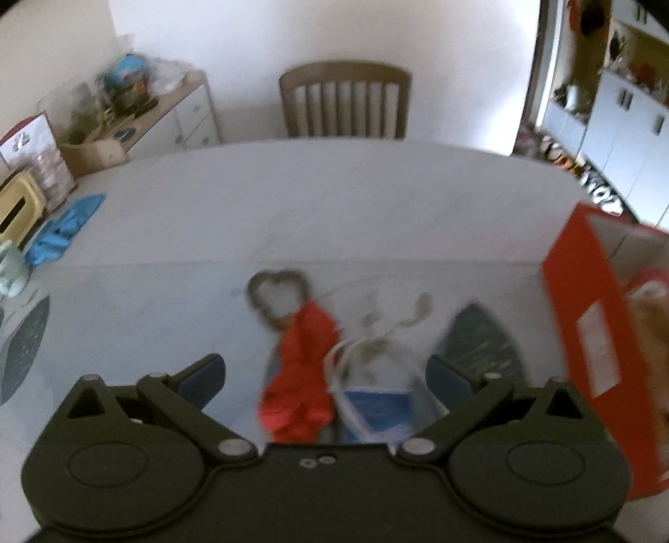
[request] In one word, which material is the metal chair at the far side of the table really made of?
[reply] Wood
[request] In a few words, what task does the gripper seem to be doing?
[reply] Handling items on a table
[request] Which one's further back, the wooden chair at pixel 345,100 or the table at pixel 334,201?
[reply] wooden chair
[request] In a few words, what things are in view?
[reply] Table, chair, box, cloths, cable, cabinets, shoes
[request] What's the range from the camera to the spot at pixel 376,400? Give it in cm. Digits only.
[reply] 20.2
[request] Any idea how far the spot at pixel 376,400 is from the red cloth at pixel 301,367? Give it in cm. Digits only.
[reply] 5.8
